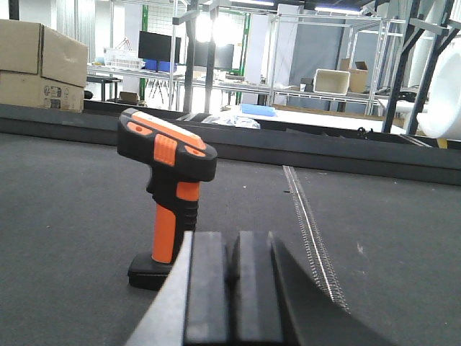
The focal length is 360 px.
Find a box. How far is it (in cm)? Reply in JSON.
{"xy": [21, 89], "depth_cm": 94.6}
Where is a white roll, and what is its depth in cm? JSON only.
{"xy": [441, 122], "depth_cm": 133.4}
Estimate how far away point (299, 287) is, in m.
0.087
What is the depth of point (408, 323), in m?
0.368
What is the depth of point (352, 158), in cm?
90.5
